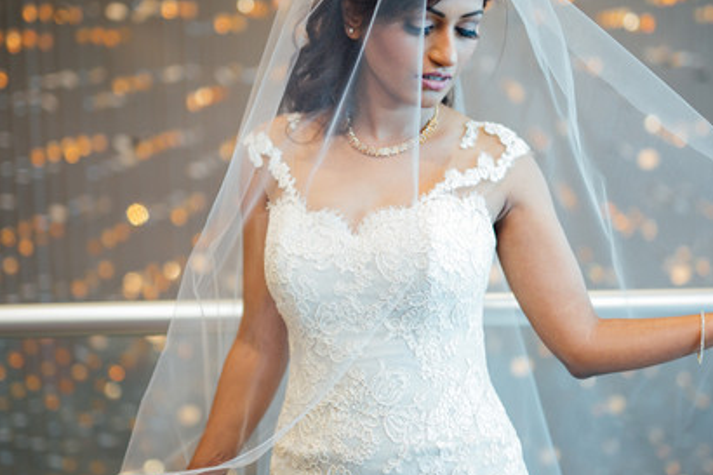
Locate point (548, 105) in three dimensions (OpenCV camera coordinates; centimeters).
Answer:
(30, -21, 143)

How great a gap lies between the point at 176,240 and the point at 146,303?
0.93 metres

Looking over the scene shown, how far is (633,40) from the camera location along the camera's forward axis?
8.86ft

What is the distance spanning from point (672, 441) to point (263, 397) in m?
0.69

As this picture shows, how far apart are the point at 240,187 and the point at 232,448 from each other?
0.40 m

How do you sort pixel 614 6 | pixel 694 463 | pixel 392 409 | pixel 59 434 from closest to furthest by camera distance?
pixel 392 409, pixel 694 463, pixel 59 434, pixel 614 6

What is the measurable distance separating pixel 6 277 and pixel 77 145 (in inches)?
18.0

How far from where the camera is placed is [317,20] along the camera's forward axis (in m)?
1.37

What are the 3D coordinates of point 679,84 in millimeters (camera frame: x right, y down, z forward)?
(966, -458, 2701)

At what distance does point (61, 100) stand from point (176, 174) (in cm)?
43

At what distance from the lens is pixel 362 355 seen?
1.31 metres

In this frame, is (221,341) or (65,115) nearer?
(221,341)

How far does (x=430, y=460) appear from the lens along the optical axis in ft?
4.23

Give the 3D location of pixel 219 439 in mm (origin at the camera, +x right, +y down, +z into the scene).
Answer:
(-205, 303, 1393)

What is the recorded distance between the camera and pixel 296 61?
142cm

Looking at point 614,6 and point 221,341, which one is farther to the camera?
point 614,6

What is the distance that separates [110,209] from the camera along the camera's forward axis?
2814 mm

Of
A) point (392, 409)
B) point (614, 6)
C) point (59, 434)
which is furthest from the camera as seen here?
point (614, 6)

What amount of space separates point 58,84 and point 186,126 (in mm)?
422

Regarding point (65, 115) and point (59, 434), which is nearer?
point (59, 434)

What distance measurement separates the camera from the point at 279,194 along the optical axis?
140 centimetres

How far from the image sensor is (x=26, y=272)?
283 centimetres

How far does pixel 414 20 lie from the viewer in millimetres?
1238
